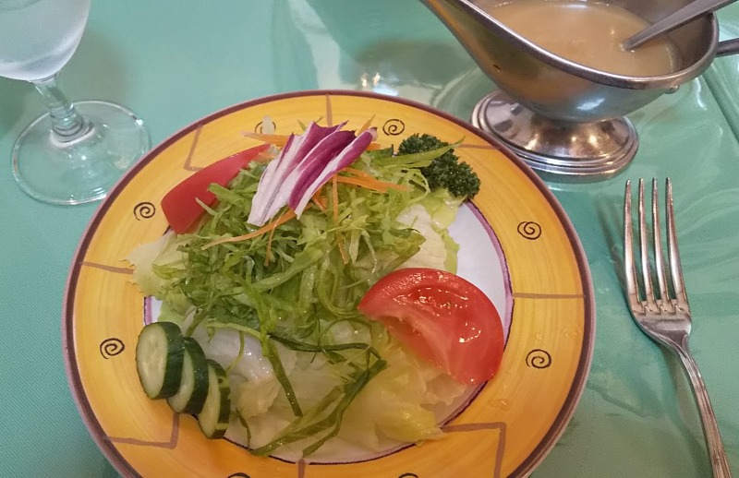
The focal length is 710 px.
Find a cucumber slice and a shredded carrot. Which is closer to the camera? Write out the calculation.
Cucumber slice: pixel (215, 402), depth ≈ 28.0 cm
Shredded carrot: pixel (257, 232), depth ≈ 31.9 cm
Depths: 28.0 < 31.9
Closer to the camera: cucumber slice
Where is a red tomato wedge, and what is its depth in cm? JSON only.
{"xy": [439, 321], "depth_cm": 30.1}
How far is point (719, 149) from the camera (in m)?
0.401
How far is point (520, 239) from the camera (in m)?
0.340
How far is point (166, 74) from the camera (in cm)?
44.6
